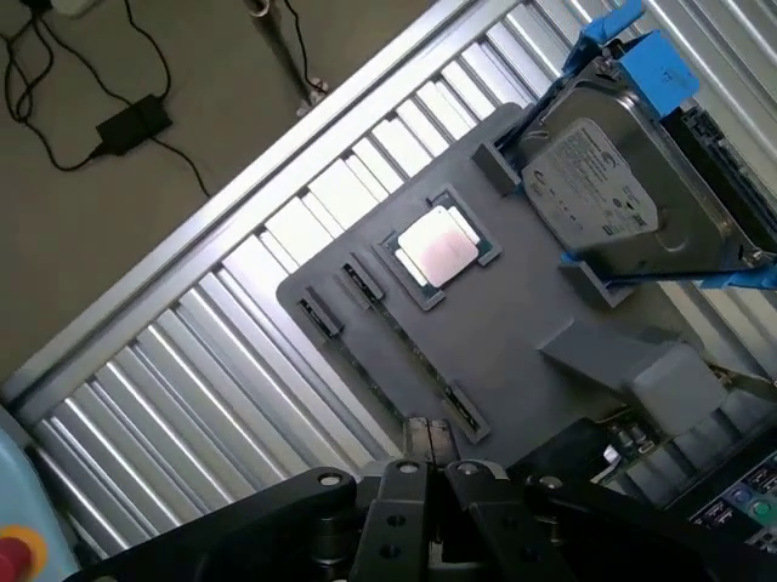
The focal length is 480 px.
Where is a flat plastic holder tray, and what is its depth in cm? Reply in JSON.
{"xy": [511, 315], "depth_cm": 32.1}
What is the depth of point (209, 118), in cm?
116.7
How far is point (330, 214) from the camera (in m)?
0.329
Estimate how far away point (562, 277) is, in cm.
32.0
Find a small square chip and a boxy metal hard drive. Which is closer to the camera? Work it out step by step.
Small square chip: at (440, 246), depth ≈ 30.6 cm
Boxy metal hard drive: at (595, 195), depth ≈ 23.4 cm
Compare the depths: 23.4 < 30.6
Closer to the camera: boxy metal hard drive
